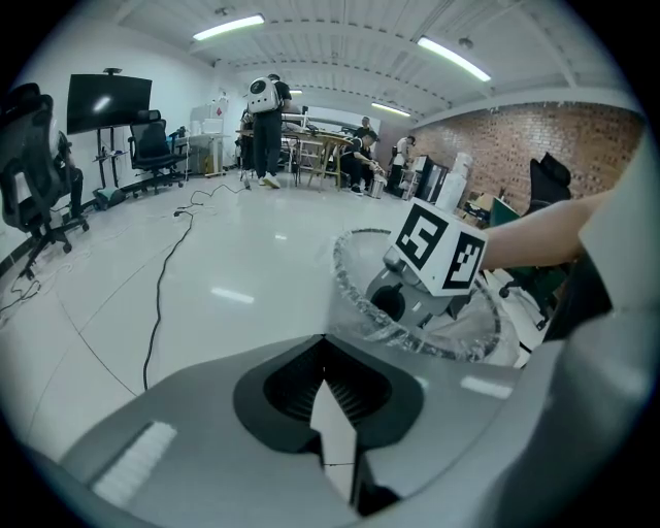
(1) Please identify which of the point at column 240, row 290 and the point at column 304, row 121 is nearest the camera.
Solution: point at column 240, row 290
(2) Work out how far the point at column 240, row 290 is from the point at column 318, row 189. (in m) Leave out the unit.
Solution: 2.04
(3) I need to know if the point at column 318, row 189 is closer than 3 metres to the camera. True or false?
Solution: True
(4) The point at column 400, row 135 or the point at column 204, row 139, which one's closer?
Solution: point at column 204, row 139
(5) Not the pixel distance, the real one: how far is the point at column 204, row 139 from the point at column 400, row 135 (m)? Leave out the unit.
Solution: 5.93
(6) Give me the depth of the point at column 229, row 220. (in m) Leave out the unit.
Solution: 0.83
(7) Could you work out the distance between the point at column 210, row 175 and the point at column 229, row 220 (m)? Leave out the unit.
Solution: 2.36
